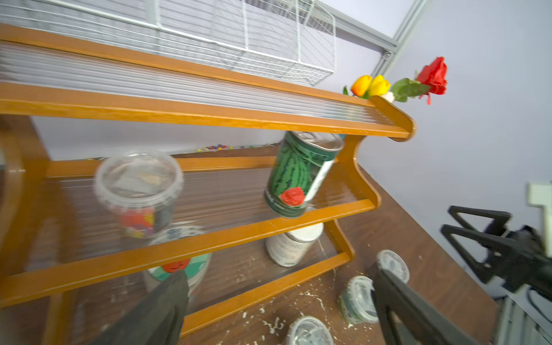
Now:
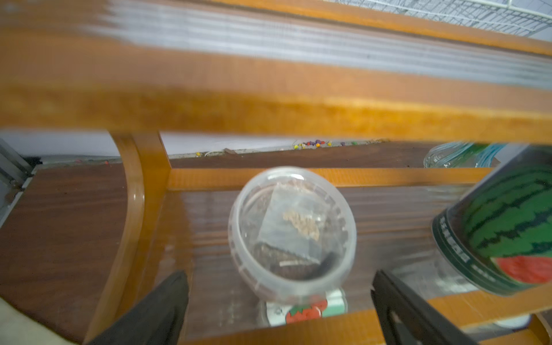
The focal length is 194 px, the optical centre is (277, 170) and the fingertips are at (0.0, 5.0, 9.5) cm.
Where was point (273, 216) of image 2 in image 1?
[128, 175]
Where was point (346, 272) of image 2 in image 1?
[169, 195]
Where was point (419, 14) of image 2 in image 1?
[240, 69]
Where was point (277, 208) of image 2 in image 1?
[133, 171]
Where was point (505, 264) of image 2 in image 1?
[282, 197]
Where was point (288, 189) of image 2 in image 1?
[143, 162]
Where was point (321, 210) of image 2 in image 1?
[165, 172]
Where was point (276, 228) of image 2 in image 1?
[129, 180]
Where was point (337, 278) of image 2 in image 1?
[163, 197]
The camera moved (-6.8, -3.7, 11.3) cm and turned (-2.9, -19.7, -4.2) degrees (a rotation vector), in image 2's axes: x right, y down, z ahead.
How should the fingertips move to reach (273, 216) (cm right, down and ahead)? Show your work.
In image 1: (128, 175)
Lens distortion: small
Corrected for the turn = (128, 175) rotated by (2.9, 19.7, 4.2) degrees = (215, 158)
Shift in x = 215 − 273 = -58 px
Pixels from centre = 215 − 277 = -62 px
Depth = (focal length × move right − pixels from centre × move ahead) ÷ shift = (194 × (-6.8) − (-62) × 11.3) ÷ (-58) = (-1319.2 − (-700.6)) ÷ (-58) = -618.6 ÷ (-58) = 10.7 cm
Right of the camera = (x − centre x) × depth ÷ focal length = (273 − 277) × 10.7 ÷ 194 = -0.2 cm
Down from the camera = (y − centre y) × depth ÷ focal length = (216 − 170) × 10.7 ÷ 194 = 2.5 cm
From the fingertips = (right, down, depth) − fingertips = (-0.2, 2.5, 10.7) − (0.0, 5.0, 9.5) = (-0.2, -2.5, 1.2) cm
If I closed now, would that point be between the fingertips? no
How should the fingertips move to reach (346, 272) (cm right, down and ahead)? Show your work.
In image 1: (169, 195)
Lens distortion: small
Corrected for the turn = (169, 195) rotated by (2.9, 19.7, 4.2) degrees = (244, 178)
Shift in x = 244 − 346 = -102 px
Pixels from centre = 244 − 277 = -33 px
Depth = (focal length × move right − pixels from centre × move ahead) ÷ shift = (194 × (-6.8) − (-33) × 11.3) ÷ (-102) = (-1319.2 − (-372.9)) ÷ (-102) = -946.3 ÷ (-102) = 9.3 cm
Right of the camera ≈ 3.3 cm
Down from the camera ≈ 4.6 cm
From the fingertips = (right, down, depth) − fingertips = (3.3, 4.6, 9.3) − (0.0, 5.0, 9.5) = (3.3, -0.4, -0.2) cm
If I closed now, would that point be between the fingertips? maybe
